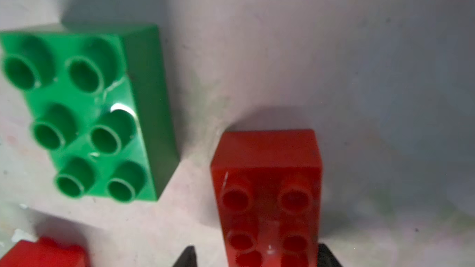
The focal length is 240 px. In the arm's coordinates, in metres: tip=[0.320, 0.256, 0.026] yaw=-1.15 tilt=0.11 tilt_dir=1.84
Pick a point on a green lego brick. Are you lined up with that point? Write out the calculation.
Green lego brick: pixel (87, 75)
Spot straight below the gripper: (251, 255)
Error right in the picture: about -0.041 m
Error up in the picture: about 0.071 m
Picture right, in the arm's axes = (cos(yaw), sin(yaw)) = (cos(-1.15), sin(-1.15)) = (0.408, -0.913)
Picture up, in the arm's axes = (-sin(yaw), cos(yaw)) = (0.913, 0.408)
Move = error right * picture right + error up * picture up = -0.041 * (0.408, -0.913) + 0.071 * (0.913, 0.408) = (0.048, 0.066) m
Goal = tip + move = (0.320, 0.256) + (0.048, 0.066) = (0.368, 0.322) m
Distance to move = sqrt(0.048^2 + 0.066^2) = 0.082 m
Lined up (within 0.02 m)? 0.082 >= 0.02, so no
